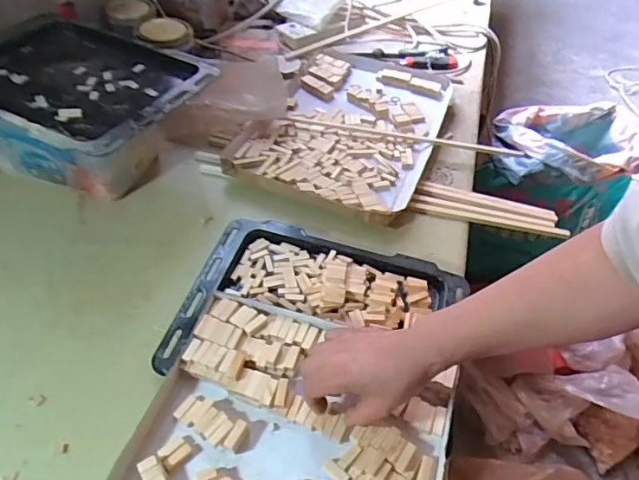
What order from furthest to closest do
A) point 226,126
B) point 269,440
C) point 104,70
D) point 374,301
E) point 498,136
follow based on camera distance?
point 498,136, point 226,126, point 104,70, point 374,301, point 269,440

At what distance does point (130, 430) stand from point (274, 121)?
59.9 cm

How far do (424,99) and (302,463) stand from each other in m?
0.79

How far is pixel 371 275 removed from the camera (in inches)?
26.98

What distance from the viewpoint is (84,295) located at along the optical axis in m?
0.65

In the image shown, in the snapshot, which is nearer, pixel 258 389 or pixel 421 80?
pixel 258 389

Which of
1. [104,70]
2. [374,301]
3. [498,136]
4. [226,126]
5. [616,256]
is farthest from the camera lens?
[498,136]

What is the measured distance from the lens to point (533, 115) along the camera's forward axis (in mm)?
1280

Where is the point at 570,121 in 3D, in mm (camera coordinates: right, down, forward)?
(666, -314, 1296)

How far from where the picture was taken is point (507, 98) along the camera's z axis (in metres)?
2.58

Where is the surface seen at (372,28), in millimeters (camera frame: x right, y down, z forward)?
(140, -558, 1284)

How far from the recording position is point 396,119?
96.4cm

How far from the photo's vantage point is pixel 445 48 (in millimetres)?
1231

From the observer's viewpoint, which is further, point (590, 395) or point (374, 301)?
point (590, 395)

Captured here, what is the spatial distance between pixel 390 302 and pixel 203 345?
247mm

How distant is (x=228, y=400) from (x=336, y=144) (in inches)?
20.52

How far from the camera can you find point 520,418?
1246 mm

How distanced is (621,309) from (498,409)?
990 mm

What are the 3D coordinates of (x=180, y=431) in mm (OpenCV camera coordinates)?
(-149, 204, 522)

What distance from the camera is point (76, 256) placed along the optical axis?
69.5 cm

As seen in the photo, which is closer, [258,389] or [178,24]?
[258,389]

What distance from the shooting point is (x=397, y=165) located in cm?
86.8

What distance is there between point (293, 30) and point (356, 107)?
1.236ft
